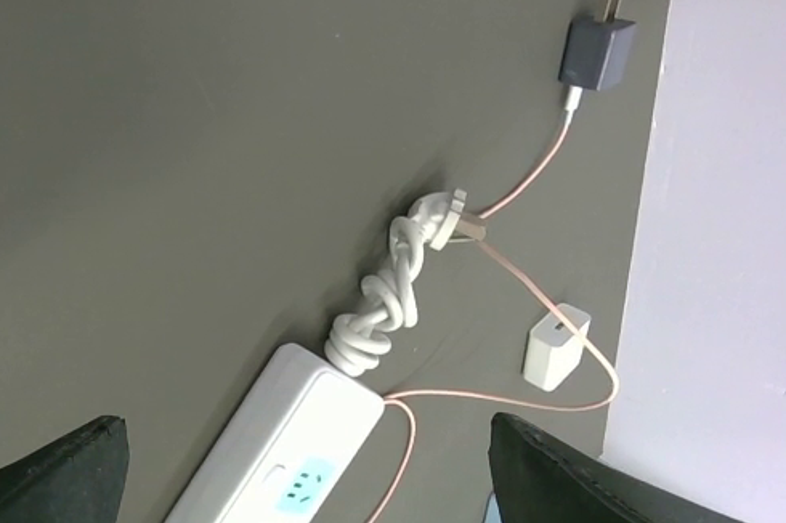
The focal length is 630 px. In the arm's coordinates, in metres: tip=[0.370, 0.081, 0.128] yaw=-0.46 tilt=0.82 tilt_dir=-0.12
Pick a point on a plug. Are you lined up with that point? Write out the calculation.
Plug: at (599, 45)
Where the gripper would land if lowered straight down: (75, 269)
Error right in the picture ~ 0.312 m
Error up in the picture ~ 0.035 m
Picture right, in the arm's axes = (cos(yaw), sin(yaw)) = (cos(-0.46), sin(-0.46)) = (0.896, -0.444)
Picture up, in the arm's axes = (-sin(yaw), cos(yaw)) = (0.444, 0.896)
Move = error right * picture right + error up * picture up = 0.312 * (0.896, -0.444) + 0.035 * (0.444, 0.896) = (0.295, -0.107) m
Goal = tip + move = (0.370, 0.081) + (0.295, -0.107) = (0.665, -0.026) m
Distance to move = sqrt(0.295**2 + (-0.107)**2) = 0.314 m
Lined up (within 0.02 m)? 0.314 >= 0.02, so no
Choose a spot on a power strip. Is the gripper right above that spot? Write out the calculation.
Power strip: at (305, 417)
Where the gripper would land if lowered straight down: (75, 269)
Error right in the picture ~ 0.081 m
Error up in the picture ~ -0.101 m
Picture right, in the arm's axes = (cos(yaw), sin(yaw)) = (cos(-0.46), sin(-0.46)) = (0.896, -0.444)
Picture up, in the arm's axes = (-sin(yaw), cos(yaw)) = (0.444, 0.896)
Move = error right * picture right + error up * picture up = 0.081 * (0.896, -0.444) + (-0.101) * (0.444, 0.896) = (0.028, -0.126) m
Goal = tip + move = (0.370, 0.081) + (0.028, -0.126) = (0.398, -0.045) m
Distance to move = sqrt(0.028**2 + (-0.126)**2) = 0.129 m
Lined up (within 0.02 m)? 0.129 >= 0.02, so no
